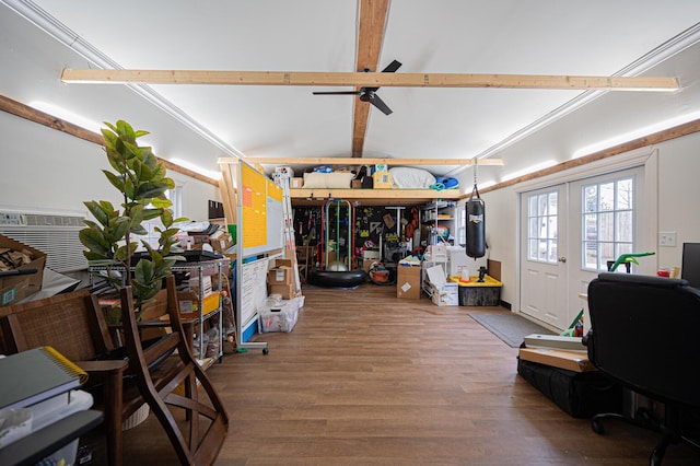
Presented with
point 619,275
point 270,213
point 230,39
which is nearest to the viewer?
point 619,275

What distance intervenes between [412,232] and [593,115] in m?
5.03

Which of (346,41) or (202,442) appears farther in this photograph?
(346,41)

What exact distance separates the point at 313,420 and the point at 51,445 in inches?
55.3

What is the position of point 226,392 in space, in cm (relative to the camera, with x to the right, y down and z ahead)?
(-95, 123, 197)

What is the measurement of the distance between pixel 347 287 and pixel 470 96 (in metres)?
4.25

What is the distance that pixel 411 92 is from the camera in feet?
10.3

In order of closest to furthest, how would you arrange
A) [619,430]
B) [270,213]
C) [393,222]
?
[619,430]
[270,213]
[393,222]

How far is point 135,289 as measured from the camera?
1.73 m

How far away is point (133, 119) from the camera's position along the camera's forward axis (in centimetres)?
264

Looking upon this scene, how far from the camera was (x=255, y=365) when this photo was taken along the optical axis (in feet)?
7.72

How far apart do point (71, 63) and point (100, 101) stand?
0.32 metres

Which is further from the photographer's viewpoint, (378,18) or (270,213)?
(270,213)

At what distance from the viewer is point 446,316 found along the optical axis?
12.5 feet

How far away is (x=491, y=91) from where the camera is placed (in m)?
2.85

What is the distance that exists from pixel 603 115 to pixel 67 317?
4596 mm

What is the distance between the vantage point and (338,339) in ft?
9.64

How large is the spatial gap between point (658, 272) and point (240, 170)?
11.5 feet

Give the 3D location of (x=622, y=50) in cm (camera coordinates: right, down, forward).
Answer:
(224, -150, 209)

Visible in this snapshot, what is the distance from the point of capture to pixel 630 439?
5.07 feet

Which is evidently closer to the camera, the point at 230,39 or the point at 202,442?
the point at 202,442

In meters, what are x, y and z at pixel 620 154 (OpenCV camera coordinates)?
(2.59, -0.75, 2.43)

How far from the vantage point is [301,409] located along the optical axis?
5.81 ft
